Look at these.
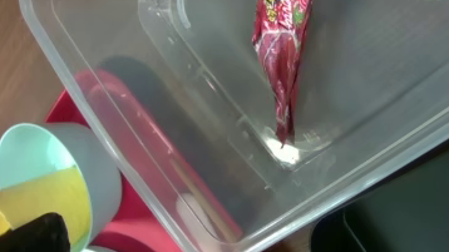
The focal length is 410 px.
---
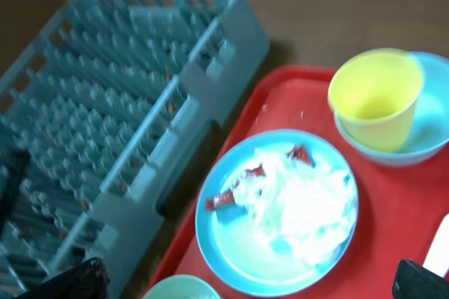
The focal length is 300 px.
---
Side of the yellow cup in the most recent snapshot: right.
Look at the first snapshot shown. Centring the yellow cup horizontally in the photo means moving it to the right.
